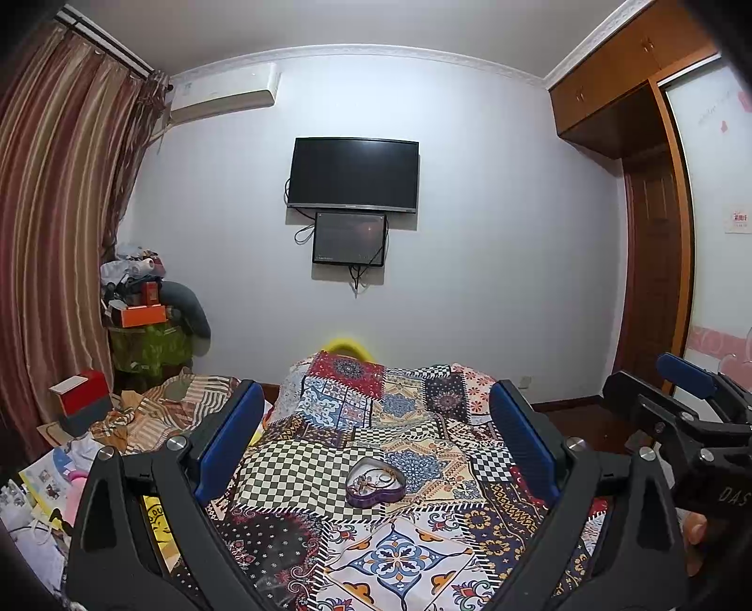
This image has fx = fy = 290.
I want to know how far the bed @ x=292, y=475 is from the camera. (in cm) The camera is 41.8 cm from the bed @ x=292, y=475.
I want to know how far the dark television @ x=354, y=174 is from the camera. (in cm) The camera is 150.3 cm from the dark television @ x=354, y=174.
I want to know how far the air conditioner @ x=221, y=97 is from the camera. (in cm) The camera is 134.6 cm from the air conditioner @ x=221, y=97.
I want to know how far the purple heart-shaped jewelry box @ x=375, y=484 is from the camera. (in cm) The camera is 41.0 cm from the purple heart-shaped jewelry box @ x=375, y=484.
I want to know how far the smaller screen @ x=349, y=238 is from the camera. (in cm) The camera is 154.6 cm from the smaller screen @ x=349, y=238.
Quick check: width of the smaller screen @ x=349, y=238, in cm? It's about 38.6 cm across.
